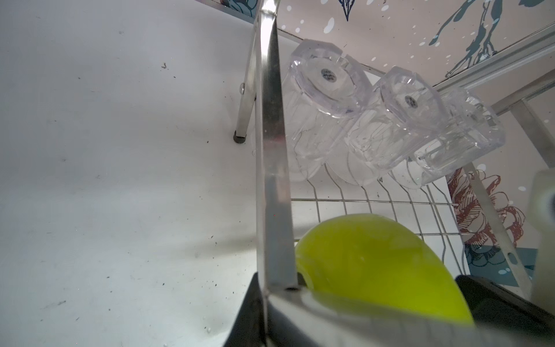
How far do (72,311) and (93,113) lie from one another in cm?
16.3

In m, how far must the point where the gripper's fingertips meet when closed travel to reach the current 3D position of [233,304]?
0.16

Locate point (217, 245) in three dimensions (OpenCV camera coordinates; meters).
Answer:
(-0.066, 0.080, 0.220)

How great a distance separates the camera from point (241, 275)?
0.23 metres

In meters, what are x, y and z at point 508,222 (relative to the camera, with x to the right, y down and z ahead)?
(0.572, 0.124, 0.482)

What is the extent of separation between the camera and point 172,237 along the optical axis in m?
0.20

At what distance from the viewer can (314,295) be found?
7.2 centimetres

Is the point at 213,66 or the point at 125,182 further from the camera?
the point at 213,66

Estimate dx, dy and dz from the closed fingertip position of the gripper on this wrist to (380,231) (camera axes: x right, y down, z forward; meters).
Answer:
(0.060, -0.018, 0.016)

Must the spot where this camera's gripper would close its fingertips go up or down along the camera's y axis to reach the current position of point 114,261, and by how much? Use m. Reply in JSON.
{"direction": "down", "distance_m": 0.027}

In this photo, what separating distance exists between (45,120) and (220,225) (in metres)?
0.18

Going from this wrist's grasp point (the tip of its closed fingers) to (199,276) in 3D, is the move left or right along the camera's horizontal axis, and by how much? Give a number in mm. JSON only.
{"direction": "left", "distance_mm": 81}

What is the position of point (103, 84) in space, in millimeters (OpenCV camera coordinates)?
(-179, -82, 201)

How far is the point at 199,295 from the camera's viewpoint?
7.91 inches

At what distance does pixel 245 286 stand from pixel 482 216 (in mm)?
659

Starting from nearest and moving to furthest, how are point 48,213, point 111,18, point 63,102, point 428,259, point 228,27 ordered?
point 428,259 → point 48,213 → point 63,102 → point 111,18 → point 228,27

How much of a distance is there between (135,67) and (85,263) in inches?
7.47

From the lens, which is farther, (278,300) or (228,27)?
(228,27)

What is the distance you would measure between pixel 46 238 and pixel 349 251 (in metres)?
0.23

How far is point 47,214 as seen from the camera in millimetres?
162

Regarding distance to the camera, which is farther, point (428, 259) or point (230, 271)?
point (230, 271)

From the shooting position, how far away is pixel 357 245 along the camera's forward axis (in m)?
0.10

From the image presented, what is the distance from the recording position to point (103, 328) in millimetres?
163

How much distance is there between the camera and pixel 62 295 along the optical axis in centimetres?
15.6

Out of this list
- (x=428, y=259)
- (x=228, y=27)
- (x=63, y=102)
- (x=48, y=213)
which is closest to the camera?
(x=428, y=259)

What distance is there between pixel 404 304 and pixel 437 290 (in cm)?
2.0

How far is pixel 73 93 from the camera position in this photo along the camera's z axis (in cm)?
18.7
